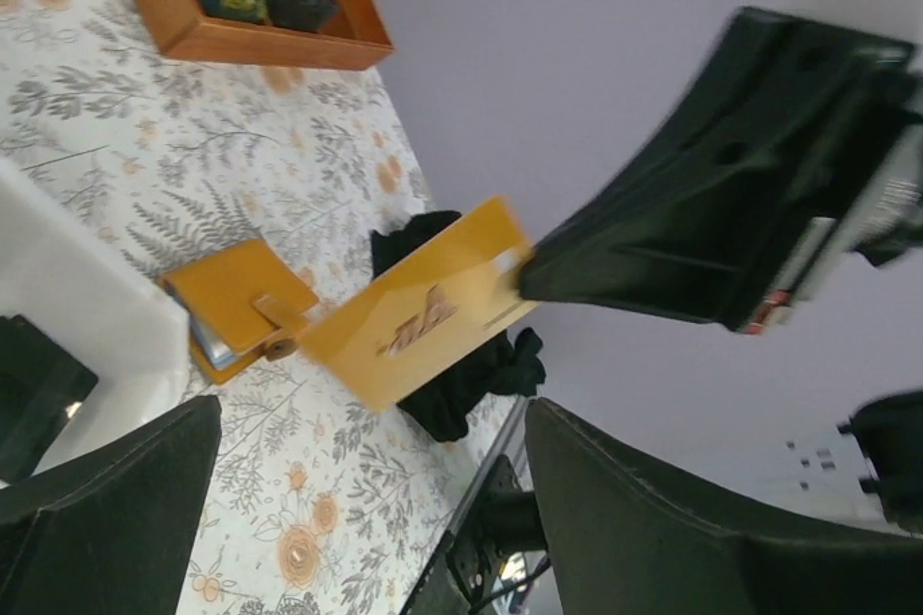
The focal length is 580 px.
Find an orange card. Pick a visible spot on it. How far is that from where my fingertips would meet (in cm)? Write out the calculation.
Where the fingertips would meet: pixel (372, 402), depth ≈ 14.9 cm
Orange card: pixel (443, 302), depth ≈ 20.6 cm
Forward = object depth − fingertip depth = 20.6 − 14.9 = 5.7 cm
Right of the fingertips ≈ 2.4 cm
Down from the fingertips ≈ -2.8 cm
Straight-line distance = √(forward² + right² + down²) = √(5.7² + 2.4² + (-2.8)²) = 6.8 cm
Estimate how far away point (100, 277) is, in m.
0.276
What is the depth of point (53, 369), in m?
0.296
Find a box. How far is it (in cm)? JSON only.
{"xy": [194, 37], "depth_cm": 42.4}
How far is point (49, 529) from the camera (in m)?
0.071
